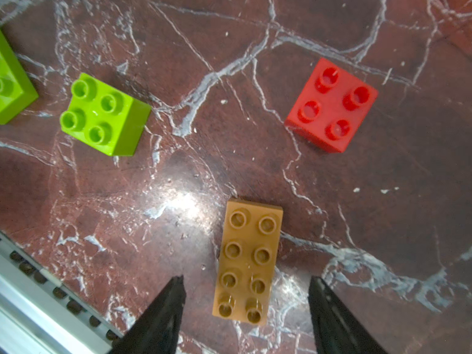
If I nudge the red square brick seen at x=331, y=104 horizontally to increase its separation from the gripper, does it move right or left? right
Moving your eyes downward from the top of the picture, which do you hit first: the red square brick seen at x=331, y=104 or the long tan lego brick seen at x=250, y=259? the red square brick
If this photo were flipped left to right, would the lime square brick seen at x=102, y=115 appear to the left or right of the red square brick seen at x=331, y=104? right
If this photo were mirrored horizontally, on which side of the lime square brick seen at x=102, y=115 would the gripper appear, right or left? left
